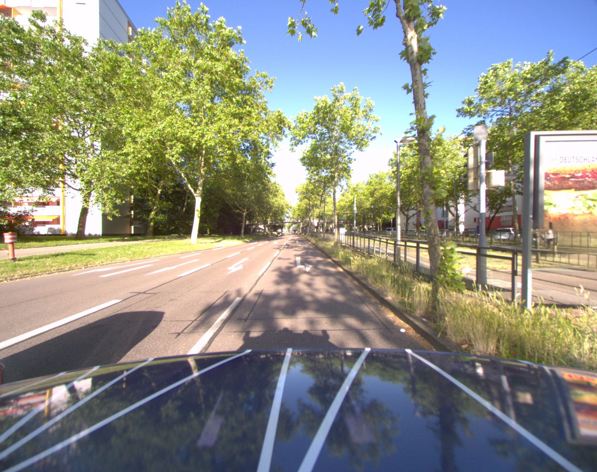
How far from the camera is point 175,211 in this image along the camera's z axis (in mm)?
38170

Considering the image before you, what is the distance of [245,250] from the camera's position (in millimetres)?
20500

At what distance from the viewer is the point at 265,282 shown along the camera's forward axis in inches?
302

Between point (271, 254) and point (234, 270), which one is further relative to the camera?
point (271, 254)

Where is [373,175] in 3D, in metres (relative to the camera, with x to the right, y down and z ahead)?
(13.19, -10.90, 41.92)

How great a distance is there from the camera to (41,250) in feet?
45.8

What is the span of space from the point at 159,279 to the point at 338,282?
6634 mm

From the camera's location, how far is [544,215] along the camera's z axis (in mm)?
3281

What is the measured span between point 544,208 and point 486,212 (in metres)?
2.62

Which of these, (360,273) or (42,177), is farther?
(42,177)

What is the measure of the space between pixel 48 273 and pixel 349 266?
39.8 feet

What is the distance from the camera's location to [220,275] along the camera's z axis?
892 cm

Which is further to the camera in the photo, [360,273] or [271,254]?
[271,254]

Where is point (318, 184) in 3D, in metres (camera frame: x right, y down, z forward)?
(2.20, -6.01, 26.86)

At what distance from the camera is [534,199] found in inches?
131

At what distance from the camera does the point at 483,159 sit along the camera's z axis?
5.59m

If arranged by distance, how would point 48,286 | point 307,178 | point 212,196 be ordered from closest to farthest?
point 48,286, point 307,178, point 212,196

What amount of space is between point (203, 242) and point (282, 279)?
66.1 feet

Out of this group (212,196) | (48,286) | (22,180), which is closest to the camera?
(48,286)

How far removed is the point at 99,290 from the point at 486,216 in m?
11.0

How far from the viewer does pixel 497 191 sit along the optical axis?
5538mm

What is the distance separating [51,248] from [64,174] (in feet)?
17.9

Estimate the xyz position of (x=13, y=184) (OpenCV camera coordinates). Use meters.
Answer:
(-17.70, -3.21, 13.50)
